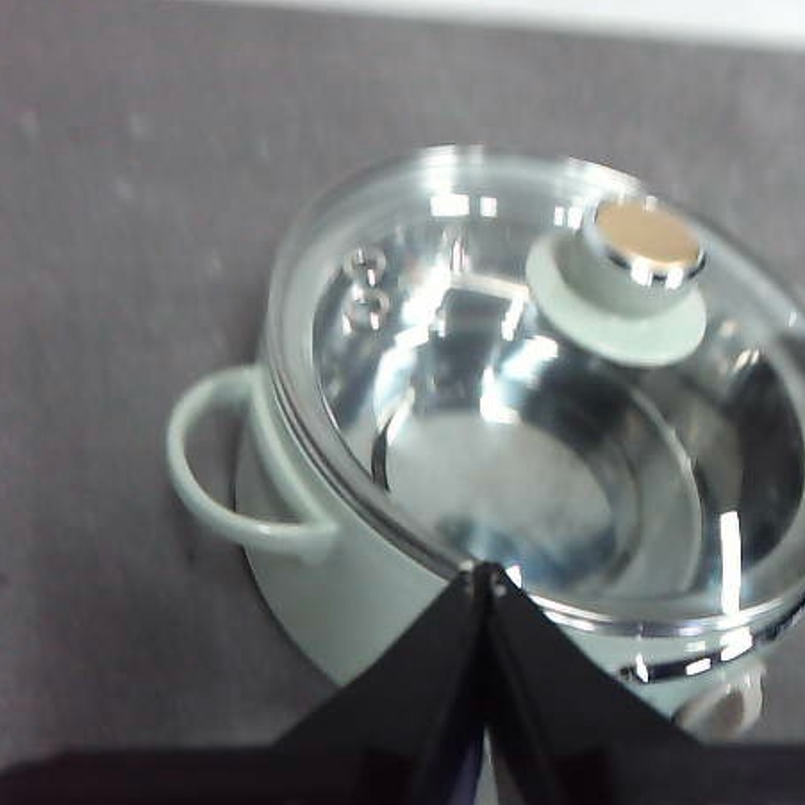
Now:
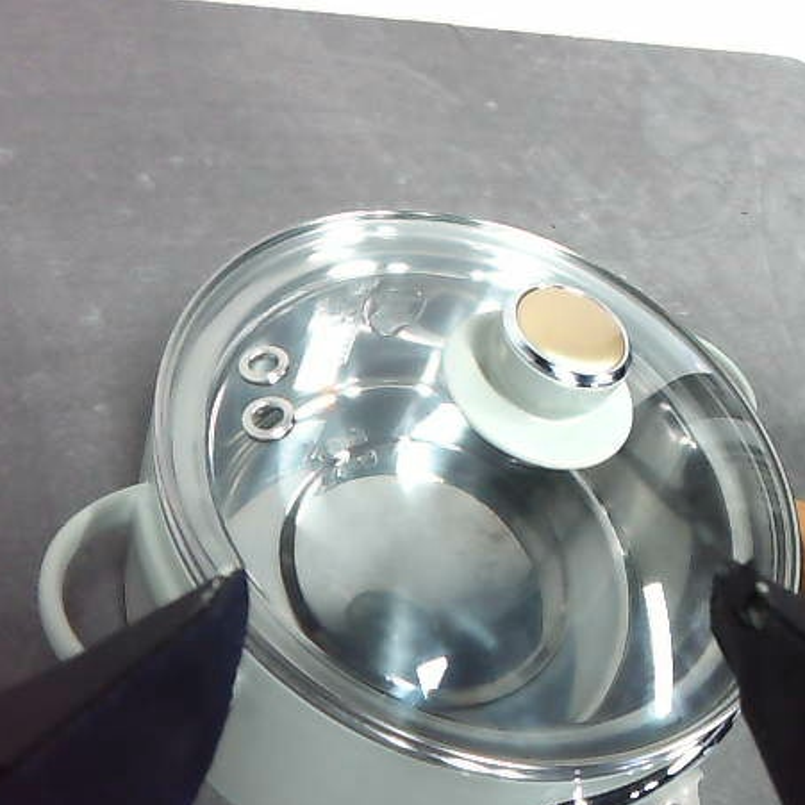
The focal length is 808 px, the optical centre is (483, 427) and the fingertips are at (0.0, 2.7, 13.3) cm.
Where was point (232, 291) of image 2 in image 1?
[337, 214]
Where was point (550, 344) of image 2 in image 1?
[627, 245]
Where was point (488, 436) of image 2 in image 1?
[569, 333]
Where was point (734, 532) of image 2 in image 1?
out of view
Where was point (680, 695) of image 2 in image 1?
[746, 581]
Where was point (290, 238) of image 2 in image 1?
[391, 165]
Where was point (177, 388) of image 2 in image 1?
[288, 289]
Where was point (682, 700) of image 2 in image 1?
[748, 585]
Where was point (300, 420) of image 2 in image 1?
[397, 346]
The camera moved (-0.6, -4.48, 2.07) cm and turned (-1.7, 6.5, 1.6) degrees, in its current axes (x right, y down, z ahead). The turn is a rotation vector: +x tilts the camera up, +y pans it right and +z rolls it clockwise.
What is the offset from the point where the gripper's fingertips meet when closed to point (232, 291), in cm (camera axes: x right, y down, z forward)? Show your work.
In image 1: (337, 214)
Lens distortion: small
With the camera's turn undone = (337, 214) rotated by (1.7, -6.5, -1.6) degrees = (232, 187)
Parallax in y = 187 - 291 = -104 px
Pixels from centre = 187 - 427 = -240 px
Depth = (focal length * move down - pixels from centre * move ahead) / parallax = (808 * (-4.48) - (-240) * 2.07) / (-104) = (-3619.84 - (-496.8)) / (-104) = -3123.04 / (-104) = 30.0 cm
Right of the camera = (x - centre x) * depth / focal length = (232 - 483) * 30.0 / 808 = -9.3 cm
Down from the camera = (y - centre y) * depth / focal length = (291 - 427) * 30.0 / 808 = -5.0 cm
From the fingertips = (right, down, depth) - fingertips = (-9.3, -5.0, 30.0) - (0.0, 2.7, 13.3) = (-9.3, -7.7, 16.7) cm
Between the fingers? no
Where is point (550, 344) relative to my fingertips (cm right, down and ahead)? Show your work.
In image 1: (627, 245)
Lens distortion: small
With the camera's turn undone = (627, 245) rotated by (1.7, -6.5, -1.6) degrees = (529, 220)
Parallax in y = 220 - 344 = -124 px
Pixels from centre = 220 - 427 = -207 px
Depth = (focal length * move down - pixels from centre * move ahead) / parallax = (808 * (-4.48) - (-207) * 2.07) / (-124) = (-3619.84 - (-428.49)) / (-124) = -3191.35 / (-124) = 25.7 cm
Right of the camera = (x - centre x) * depth / focal length = (550 - 483) * 25.7 / 808 = 2.1 cm
Down from the camera = (y - centre y) * depth / focal length = (344 - 427) * 25.7 / 808 = -2.6 cm
From the fingertips = (right, down, depth) - fingertips = (2.1, -2.6, 25.7) - (0.0, 2.7, 13.3) = (2.1, -5.3, 12.4) cm
Between the fingers? no
